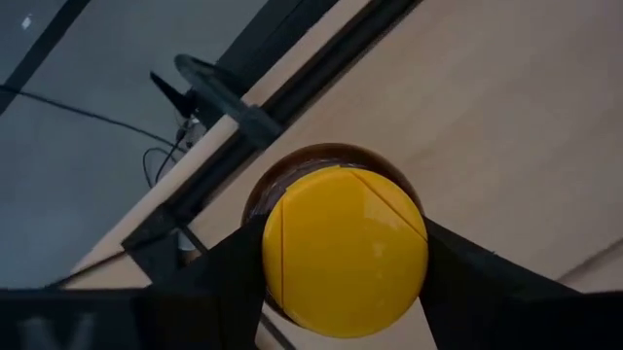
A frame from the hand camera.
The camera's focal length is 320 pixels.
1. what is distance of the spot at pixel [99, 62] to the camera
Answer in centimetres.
123.7 cm
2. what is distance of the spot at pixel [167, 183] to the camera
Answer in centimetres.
28.1 cm
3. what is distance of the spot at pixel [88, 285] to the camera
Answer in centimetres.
32.4 cm
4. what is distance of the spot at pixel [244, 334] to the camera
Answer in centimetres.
7.6 cm
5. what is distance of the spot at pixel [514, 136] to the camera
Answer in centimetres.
19.8 cm
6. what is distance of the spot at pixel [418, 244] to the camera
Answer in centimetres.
8.2 cm
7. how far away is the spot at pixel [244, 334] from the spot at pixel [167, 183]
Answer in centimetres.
23.6 cm
